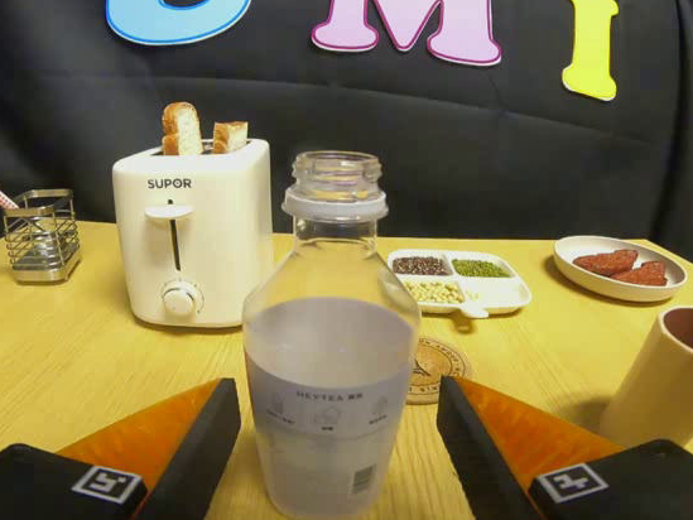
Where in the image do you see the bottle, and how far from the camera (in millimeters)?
[330, 340], 116 millimeters

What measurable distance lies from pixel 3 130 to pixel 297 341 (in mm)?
801

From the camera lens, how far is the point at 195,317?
1.081ft

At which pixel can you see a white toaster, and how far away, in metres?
(193, 232), 0.295 metres

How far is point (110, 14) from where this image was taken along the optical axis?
498 millimetres

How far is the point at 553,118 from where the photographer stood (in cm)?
69.6

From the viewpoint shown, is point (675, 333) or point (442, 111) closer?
point (675, 333)

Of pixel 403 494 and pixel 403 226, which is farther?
pixel 403 226

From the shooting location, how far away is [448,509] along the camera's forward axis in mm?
174

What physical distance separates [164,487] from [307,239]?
9.0 cm

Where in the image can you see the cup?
[687,372]

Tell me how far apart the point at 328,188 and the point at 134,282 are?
0.877 feet

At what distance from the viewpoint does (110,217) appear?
2.104 ft

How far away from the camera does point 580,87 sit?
679mm

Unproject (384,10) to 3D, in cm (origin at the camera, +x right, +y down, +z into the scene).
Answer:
(6.4, -47.5, 57.1)

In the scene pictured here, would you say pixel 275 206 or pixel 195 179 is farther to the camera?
pixel 275 206

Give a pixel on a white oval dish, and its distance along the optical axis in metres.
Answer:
(619, 266), 0.488 metres

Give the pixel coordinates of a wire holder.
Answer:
(42, 237)

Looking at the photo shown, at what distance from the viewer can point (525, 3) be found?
23.40 inches

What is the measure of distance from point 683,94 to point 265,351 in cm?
119.3

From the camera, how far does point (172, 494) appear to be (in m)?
0.08

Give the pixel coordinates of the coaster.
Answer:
(441, 369)

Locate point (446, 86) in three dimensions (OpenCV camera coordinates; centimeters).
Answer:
(17.4, -34.0, 64.0)
